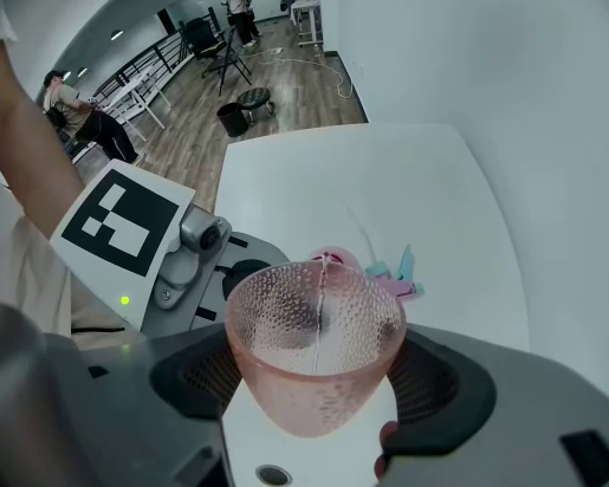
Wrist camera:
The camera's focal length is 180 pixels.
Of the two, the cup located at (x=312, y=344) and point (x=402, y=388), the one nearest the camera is point (x=402, y=388).
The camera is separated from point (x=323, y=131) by 375 mm.
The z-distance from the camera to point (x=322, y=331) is 107 mm.
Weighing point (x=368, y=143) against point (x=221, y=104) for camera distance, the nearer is point (x=368, y=143).
